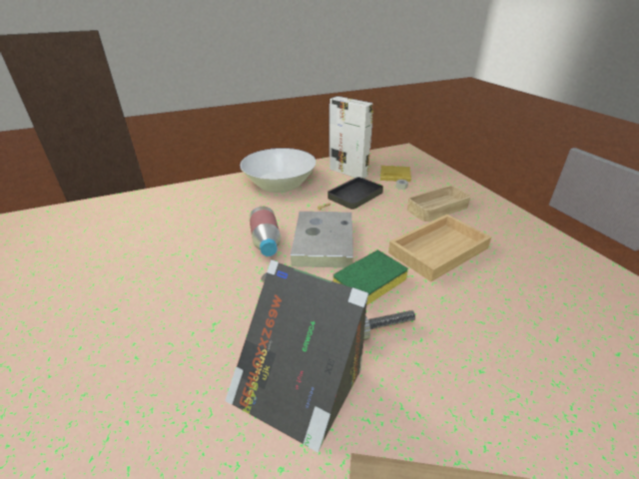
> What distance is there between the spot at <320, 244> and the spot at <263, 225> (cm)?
About 11.1 centimetres.
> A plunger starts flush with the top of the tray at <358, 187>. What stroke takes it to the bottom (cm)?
About 1.1 centimetres.
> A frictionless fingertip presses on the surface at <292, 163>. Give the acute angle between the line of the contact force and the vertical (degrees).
About 53 deg.
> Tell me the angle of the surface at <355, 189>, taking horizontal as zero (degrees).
About 1 deg.
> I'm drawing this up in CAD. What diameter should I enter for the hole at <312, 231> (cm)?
About 2.9 centimetres.
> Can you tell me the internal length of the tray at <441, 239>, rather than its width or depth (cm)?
About 14.7 centimetres.
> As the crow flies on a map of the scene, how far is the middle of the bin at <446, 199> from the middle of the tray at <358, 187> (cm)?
About 18.7 centimetres.
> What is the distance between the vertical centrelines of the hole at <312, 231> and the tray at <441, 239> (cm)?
About 23.6 centimetres.
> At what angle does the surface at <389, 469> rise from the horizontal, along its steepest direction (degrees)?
About 0 deg.
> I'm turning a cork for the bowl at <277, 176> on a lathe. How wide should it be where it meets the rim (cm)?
About 17.9 centimetres.
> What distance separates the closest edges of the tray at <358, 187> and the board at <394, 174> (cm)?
About 4.3 centimetres.
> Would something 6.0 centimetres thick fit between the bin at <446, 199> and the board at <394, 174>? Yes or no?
Yes.
